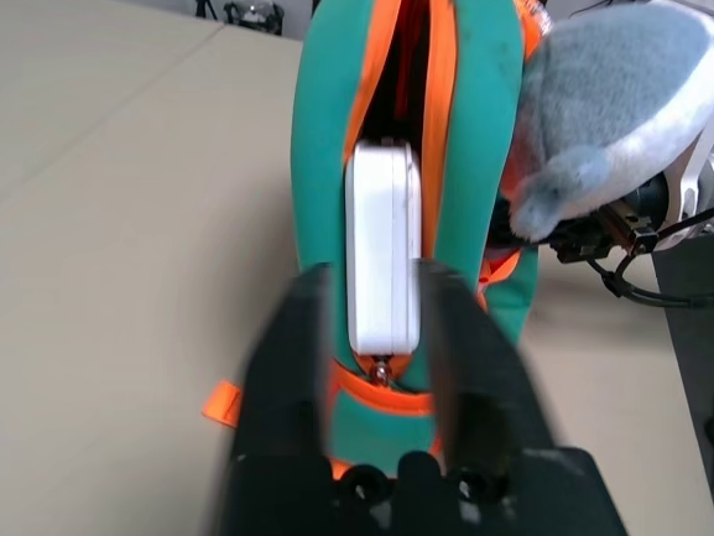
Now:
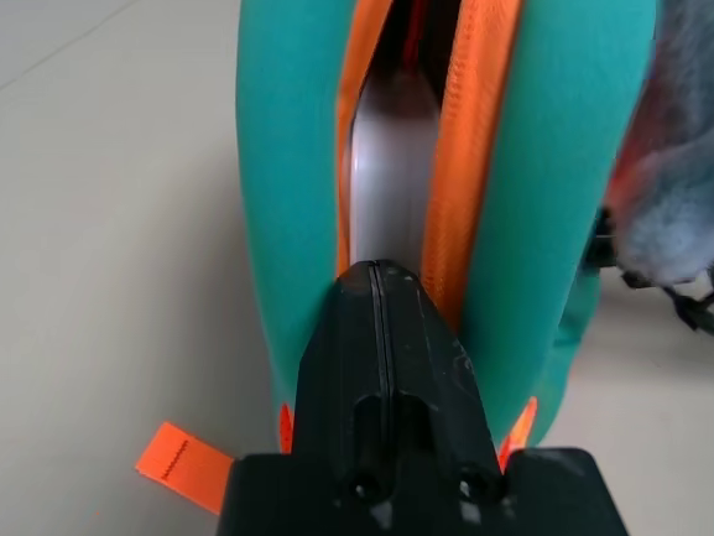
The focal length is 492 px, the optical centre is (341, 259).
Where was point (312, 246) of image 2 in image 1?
[341, 218]
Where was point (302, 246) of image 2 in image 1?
[336, 218]
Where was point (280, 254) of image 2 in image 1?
[325, 222]
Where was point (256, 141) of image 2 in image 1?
[313, 165]
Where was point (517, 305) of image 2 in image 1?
[448, 244]
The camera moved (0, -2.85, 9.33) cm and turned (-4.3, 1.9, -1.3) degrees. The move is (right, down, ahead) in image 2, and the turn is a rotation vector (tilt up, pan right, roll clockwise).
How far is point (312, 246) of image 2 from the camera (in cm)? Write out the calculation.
In image 1: (341, 218)
Lens distortion: small
With the camera's turn undone = (341, 218) rotated by (4.3, -1.9, 1.3) degrees = (326, 180)
Disparity in y = 180 − 246 = -66 px
Pixels from centre = 180 − 259 = -79 px
Depth = (focal length × move down − pixels from centre × move ahead) ÷ disparity = (492 × (-2.85) − (-79) × 9.33) ÷ (-66) = (-1402.2 − (-737.07)) ÷ (-66) = -665.13 ÷ (-66) = 10.1 cm
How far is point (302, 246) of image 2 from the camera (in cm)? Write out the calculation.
In image 1: (336, 218)
Lens distortion: small
With the camera's turn undone = (336, 218) rotated by (4.3, -1.9, 1.3) degrees = (321, 180)
Disparity in y = 180 − 246 = -66 px
Pixels from centre = 180 − 259 = -79 px
Depth = (focal length × move down − pixels from centre × move ahead) ÷ disparity = (492 × (-2.85) − (-79) × 9.33) ÷ (-66) = (-1402.2 − (-737.07)) ÷ (-66) = -665.13 ÷ (-66) = 10.1 cm
